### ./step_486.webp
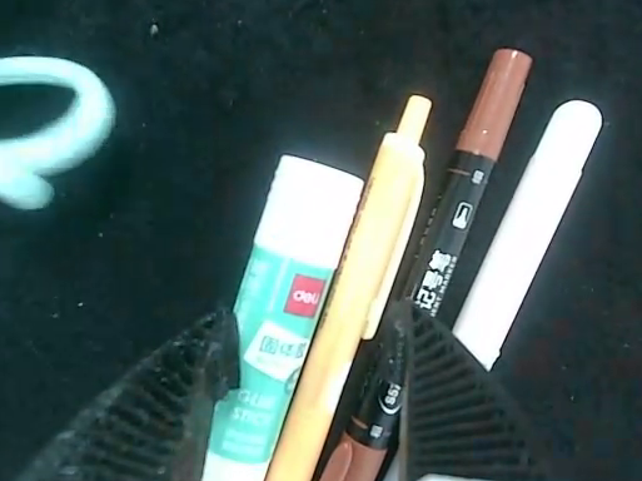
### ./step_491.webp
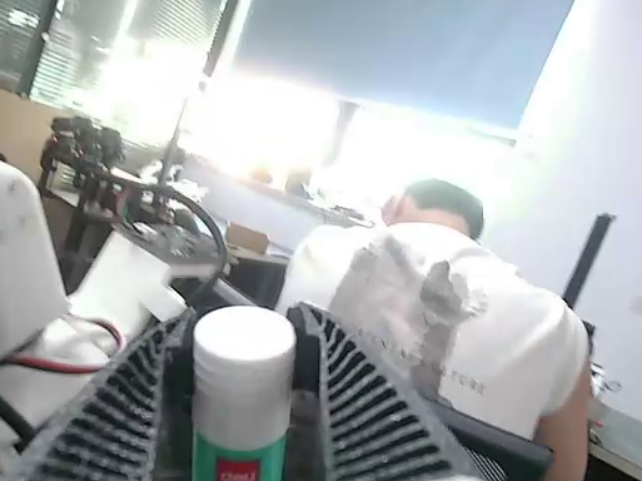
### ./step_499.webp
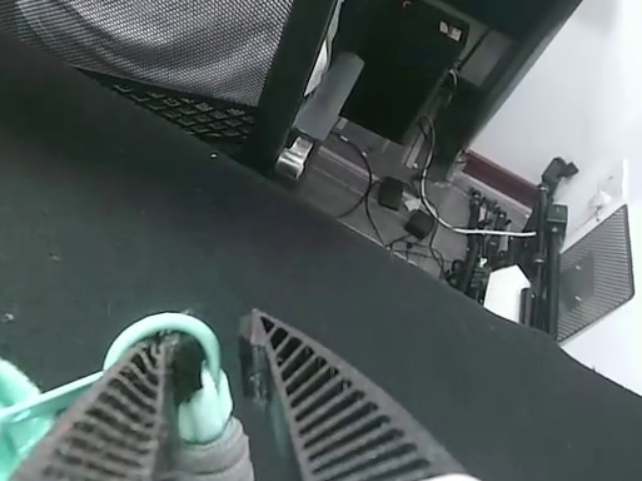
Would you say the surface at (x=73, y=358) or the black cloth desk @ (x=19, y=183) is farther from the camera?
The black cloth desk @ (x=19, y=183) is farther.
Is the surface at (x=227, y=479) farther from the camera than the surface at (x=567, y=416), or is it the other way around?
The surface at (x=567, y=416) is the farther one.
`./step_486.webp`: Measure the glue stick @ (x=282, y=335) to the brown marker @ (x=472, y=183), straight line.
Around 0.057 metres, point to point.
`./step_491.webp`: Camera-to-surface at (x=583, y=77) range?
Depth: 2.377 metres.
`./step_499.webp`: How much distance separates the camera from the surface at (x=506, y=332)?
It's about 0.370 metres away.
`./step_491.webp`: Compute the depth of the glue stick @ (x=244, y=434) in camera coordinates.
About 0.121 metres.
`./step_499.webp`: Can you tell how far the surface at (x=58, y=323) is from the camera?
The surface at (x=58, y=323) sits about 0.279 metres away.
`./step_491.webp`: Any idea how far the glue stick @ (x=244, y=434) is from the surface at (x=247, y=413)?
Close to 0.005 metres.
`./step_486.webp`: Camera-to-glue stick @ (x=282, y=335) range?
Close to 0.122 metres.
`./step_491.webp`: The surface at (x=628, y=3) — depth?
Roughly 2.332 metres.
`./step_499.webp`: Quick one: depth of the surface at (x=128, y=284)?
I'd estimate 0.304 metres.
